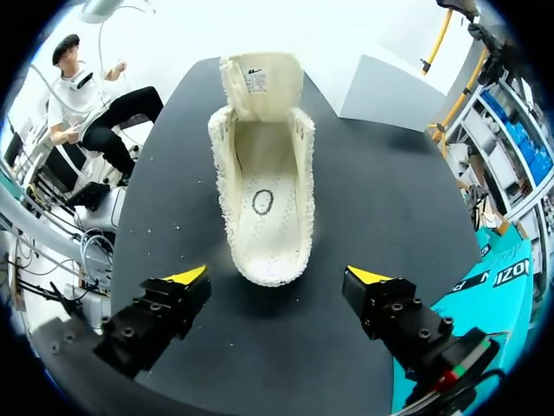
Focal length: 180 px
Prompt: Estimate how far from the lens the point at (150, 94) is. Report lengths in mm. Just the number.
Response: 767

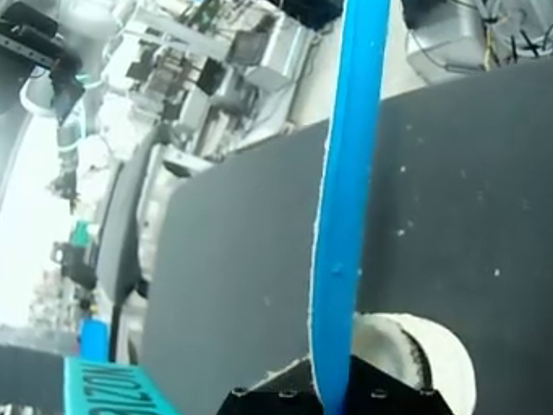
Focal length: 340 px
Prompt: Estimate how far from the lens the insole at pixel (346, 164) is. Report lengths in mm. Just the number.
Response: 73

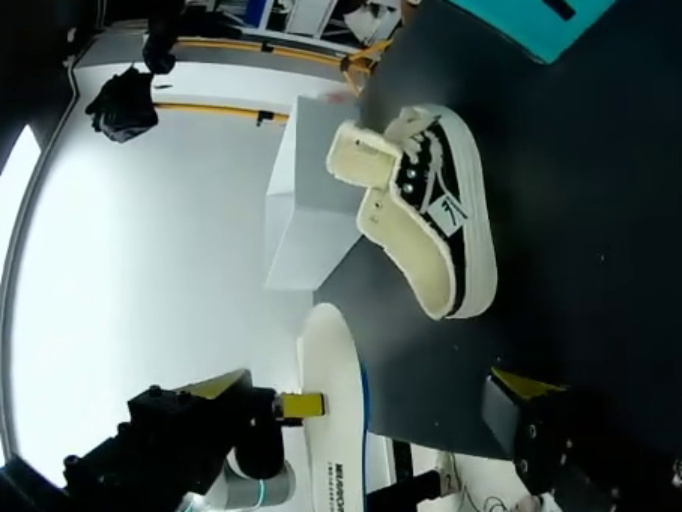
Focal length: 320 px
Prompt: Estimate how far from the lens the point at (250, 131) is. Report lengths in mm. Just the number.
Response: 1933

